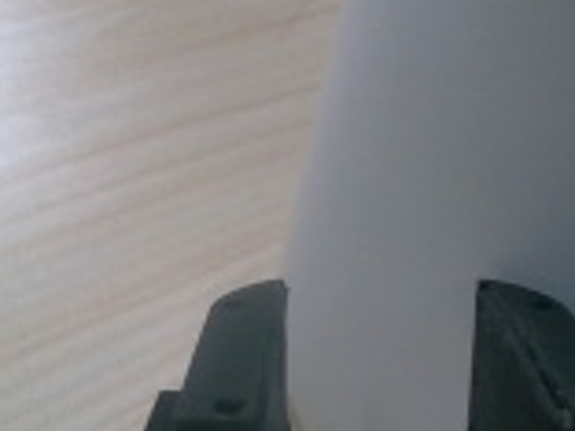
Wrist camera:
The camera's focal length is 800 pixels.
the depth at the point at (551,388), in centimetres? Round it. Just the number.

8

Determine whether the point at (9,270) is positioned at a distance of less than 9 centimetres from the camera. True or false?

False.

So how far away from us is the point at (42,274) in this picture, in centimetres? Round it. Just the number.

20

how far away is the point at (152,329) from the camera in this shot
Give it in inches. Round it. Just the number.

8

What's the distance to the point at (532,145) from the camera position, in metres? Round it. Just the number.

0.10

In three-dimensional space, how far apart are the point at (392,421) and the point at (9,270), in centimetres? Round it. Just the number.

11

